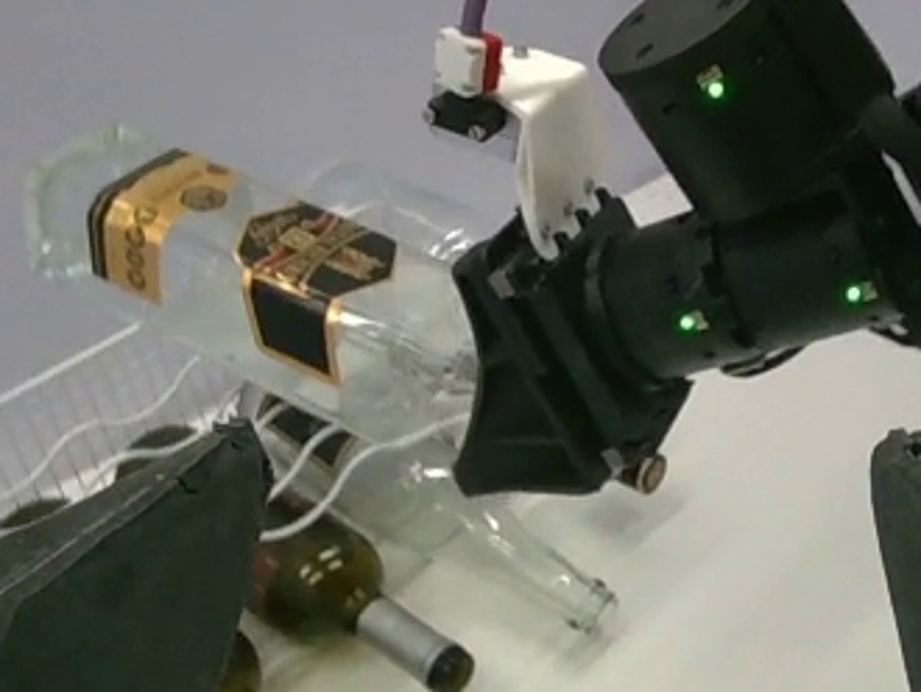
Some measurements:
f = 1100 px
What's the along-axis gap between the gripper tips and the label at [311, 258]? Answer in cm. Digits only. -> 22.3
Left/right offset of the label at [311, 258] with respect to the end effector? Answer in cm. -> left 11.9
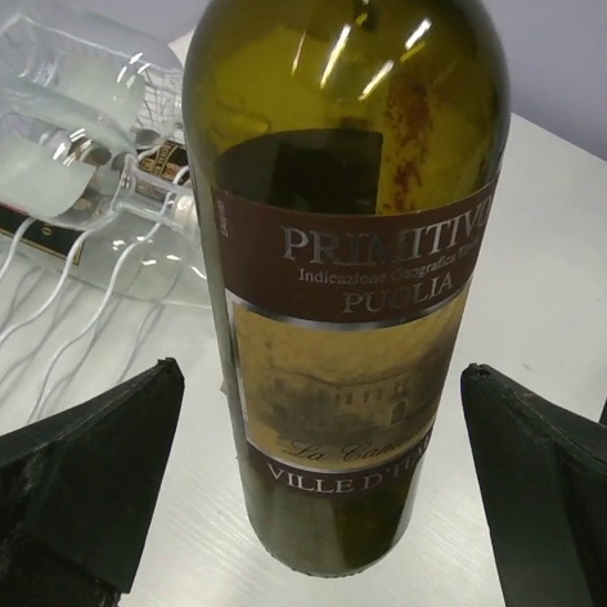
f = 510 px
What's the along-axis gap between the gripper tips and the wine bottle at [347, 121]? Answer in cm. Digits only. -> 0.6
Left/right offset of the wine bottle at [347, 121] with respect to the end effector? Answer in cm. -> right 0.7
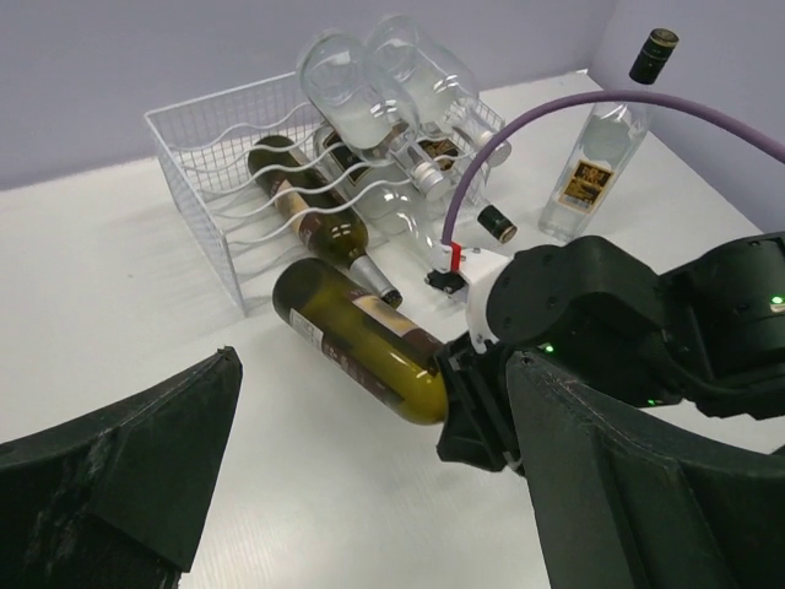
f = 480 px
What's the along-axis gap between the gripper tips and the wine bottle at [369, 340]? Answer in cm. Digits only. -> 16.2
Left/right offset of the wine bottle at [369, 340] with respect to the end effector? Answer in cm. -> left 1.6
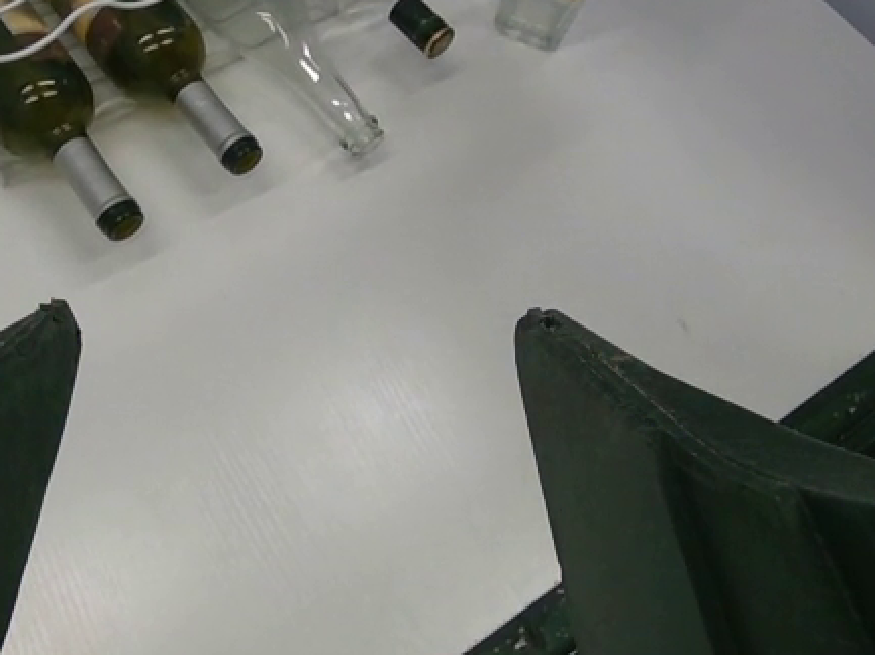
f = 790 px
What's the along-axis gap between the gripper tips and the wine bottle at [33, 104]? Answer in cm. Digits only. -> 30.7
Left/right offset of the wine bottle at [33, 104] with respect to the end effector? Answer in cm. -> left 18.7
